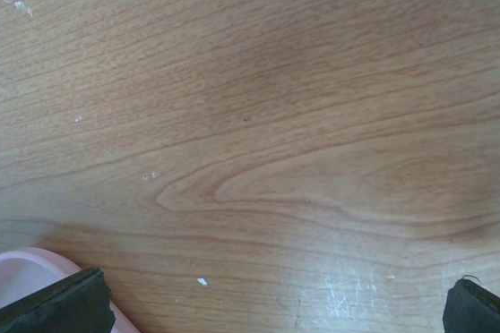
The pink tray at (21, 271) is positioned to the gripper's left.
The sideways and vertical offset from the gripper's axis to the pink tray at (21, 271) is 12 centimetres left and 4 centimetres down.
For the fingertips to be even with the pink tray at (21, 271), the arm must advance 5 centimetres.
